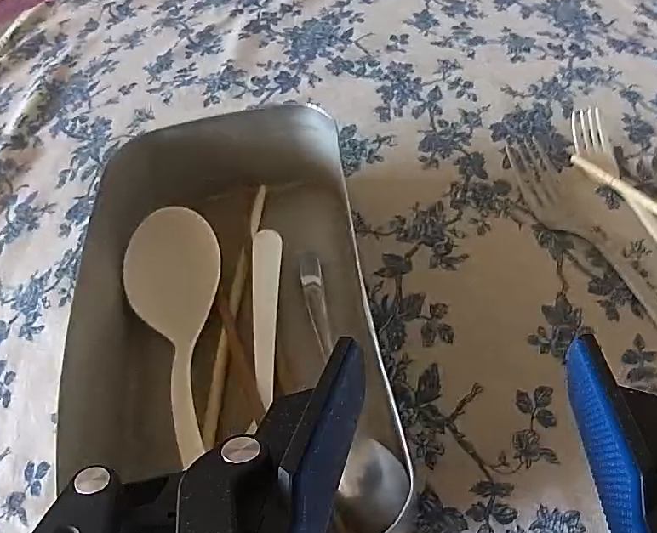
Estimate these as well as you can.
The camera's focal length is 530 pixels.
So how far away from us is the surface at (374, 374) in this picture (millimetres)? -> 221 mm.
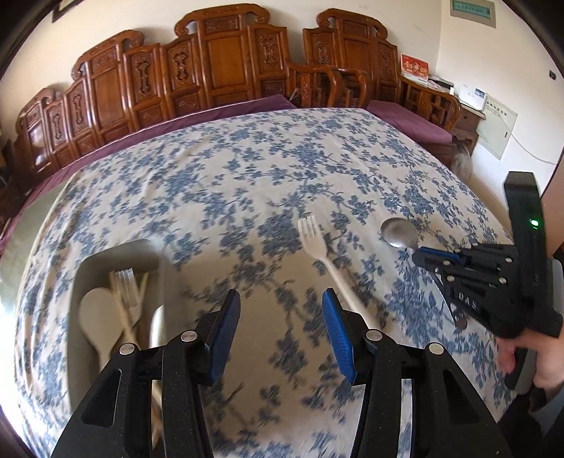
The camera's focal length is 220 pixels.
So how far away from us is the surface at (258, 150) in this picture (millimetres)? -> 398 mm.
